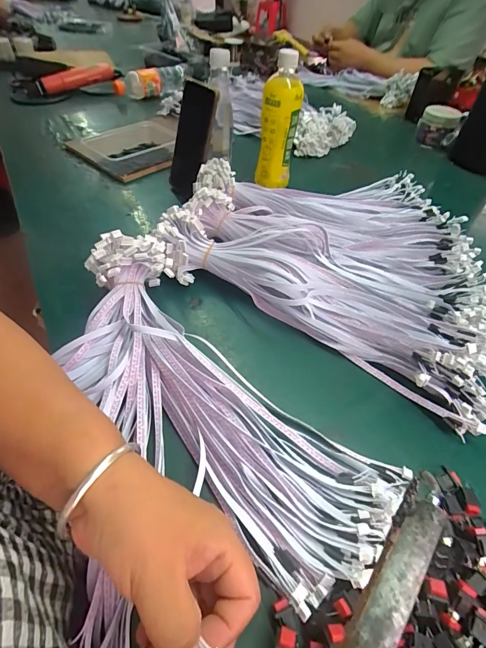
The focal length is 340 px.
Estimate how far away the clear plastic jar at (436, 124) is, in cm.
80.3
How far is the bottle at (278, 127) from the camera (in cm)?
58.7
